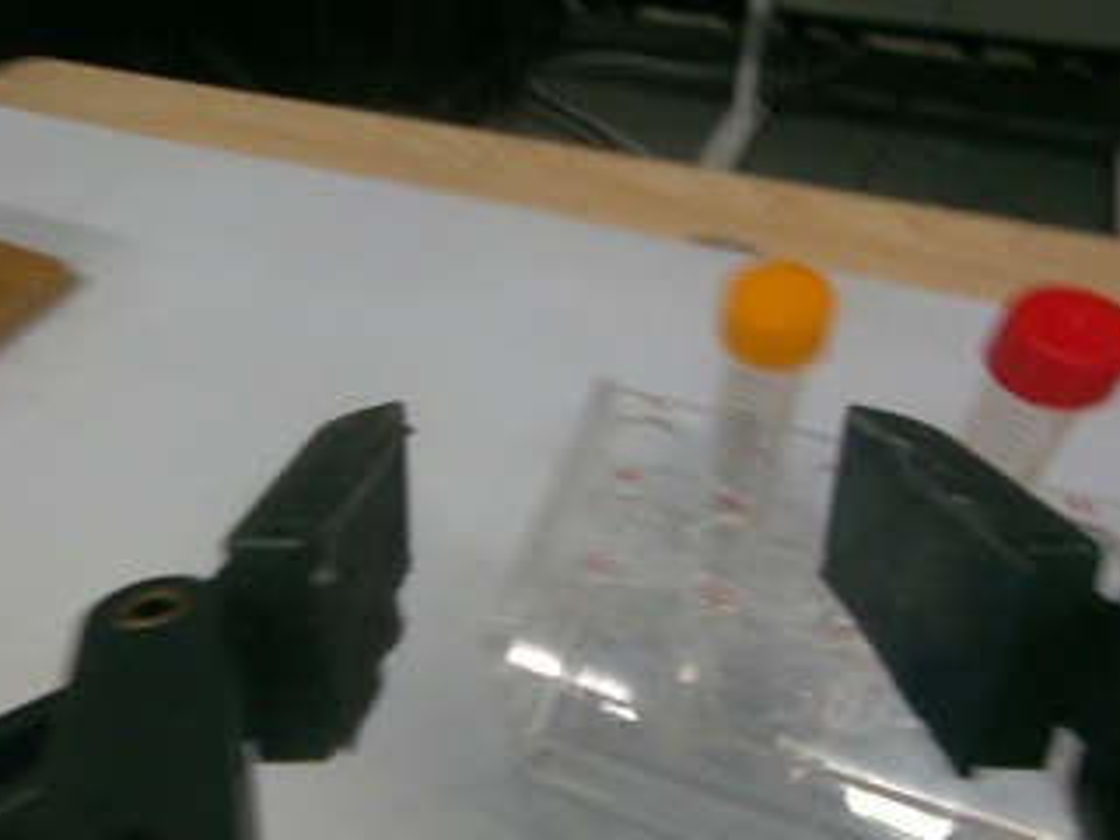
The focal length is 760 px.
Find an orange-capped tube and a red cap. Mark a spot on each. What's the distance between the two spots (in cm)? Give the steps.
Orange-capped tube: pixel (778, 295), depth ≈ 14.1 cm
Red cap: pixel (1062, 344), depth ≈ 12.2 cm
Gap across the image ≈ 4.2 cm
Depth gap = 14.1 − 12.2 = 1.9 cm
Straight-line distance = √(gap across the image² + depth gap²) = √(4.2² + 1.9²) = 4.6 cm
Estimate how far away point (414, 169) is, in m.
0.443
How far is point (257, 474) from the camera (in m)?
0.273
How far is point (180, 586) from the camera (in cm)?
6.7
